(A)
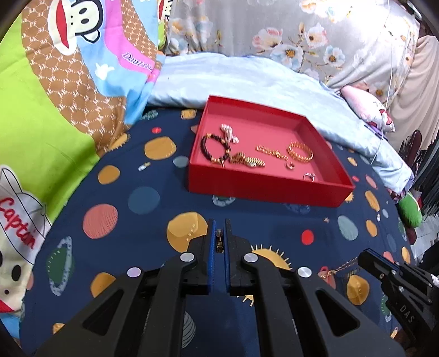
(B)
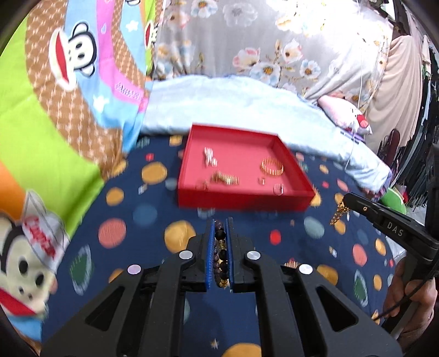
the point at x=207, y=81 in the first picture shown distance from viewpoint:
46.5 cm
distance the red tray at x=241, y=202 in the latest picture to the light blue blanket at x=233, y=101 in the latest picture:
58.2 cm
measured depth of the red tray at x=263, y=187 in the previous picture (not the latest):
20.5 cm
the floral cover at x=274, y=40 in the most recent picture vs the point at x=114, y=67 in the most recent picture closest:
The point at x=114, y=67 in the most recent picture
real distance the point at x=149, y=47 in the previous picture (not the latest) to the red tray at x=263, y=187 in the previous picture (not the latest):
62.3 cm
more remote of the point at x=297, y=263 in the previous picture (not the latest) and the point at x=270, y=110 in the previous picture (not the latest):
The point at x=270, y=110 in the previous picture (not the latest)
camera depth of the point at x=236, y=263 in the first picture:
7.3 cm
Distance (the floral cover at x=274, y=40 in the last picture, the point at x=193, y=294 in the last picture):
129.3 cm
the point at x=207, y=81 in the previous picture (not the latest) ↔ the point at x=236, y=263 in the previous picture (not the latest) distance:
51.6 cm
